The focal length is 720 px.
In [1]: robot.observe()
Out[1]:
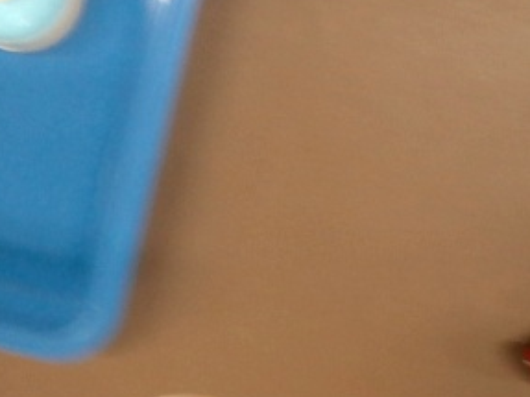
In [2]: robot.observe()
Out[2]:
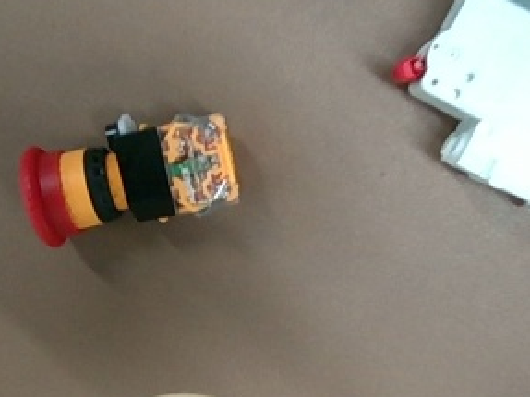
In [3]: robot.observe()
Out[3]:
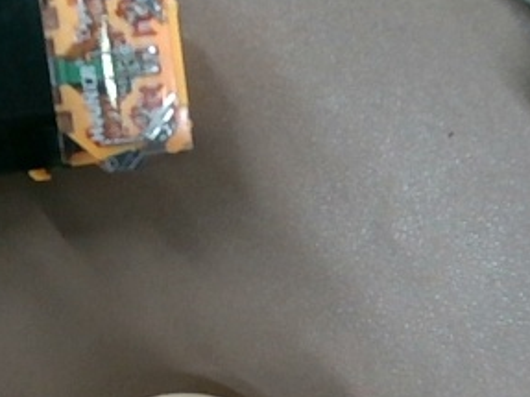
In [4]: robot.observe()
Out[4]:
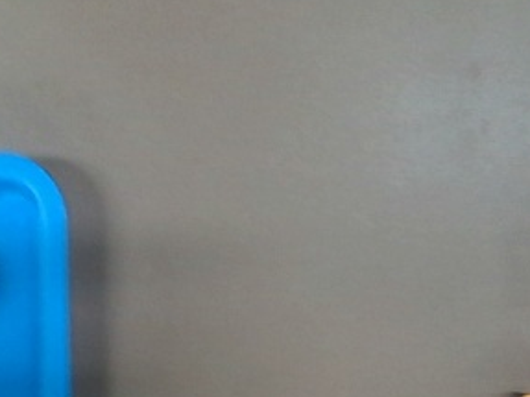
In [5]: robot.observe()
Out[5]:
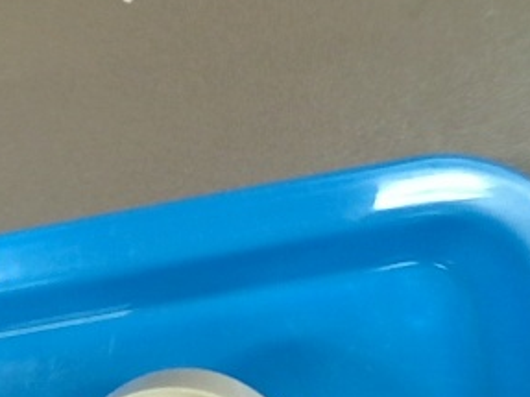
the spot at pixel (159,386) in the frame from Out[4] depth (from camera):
43 cm
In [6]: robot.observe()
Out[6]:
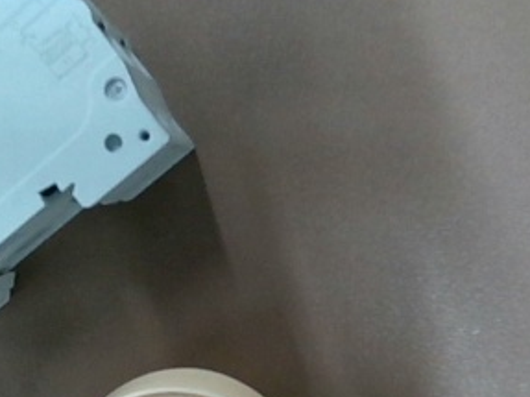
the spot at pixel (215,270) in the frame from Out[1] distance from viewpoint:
40 cm
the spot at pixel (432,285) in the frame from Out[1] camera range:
41 cm
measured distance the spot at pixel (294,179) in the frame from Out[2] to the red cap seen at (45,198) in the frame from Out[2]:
9 cm
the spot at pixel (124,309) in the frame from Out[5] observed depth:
19 cm
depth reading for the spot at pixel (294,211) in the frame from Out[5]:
16 cm
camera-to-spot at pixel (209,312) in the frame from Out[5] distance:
19 cm
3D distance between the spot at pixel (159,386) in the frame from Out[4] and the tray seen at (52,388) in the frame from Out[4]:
7 cm
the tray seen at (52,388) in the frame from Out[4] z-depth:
40 cm
